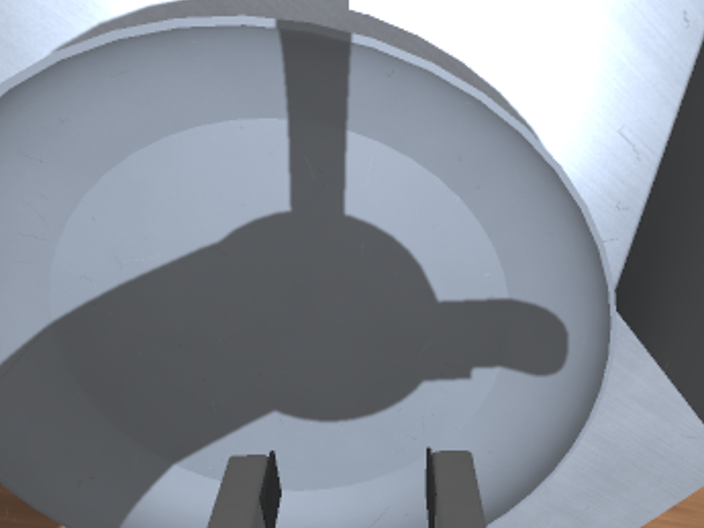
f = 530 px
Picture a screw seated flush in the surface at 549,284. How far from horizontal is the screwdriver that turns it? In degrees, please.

55

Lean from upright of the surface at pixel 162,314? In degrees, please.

90

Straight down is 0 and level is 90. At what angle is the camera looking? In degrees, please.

28

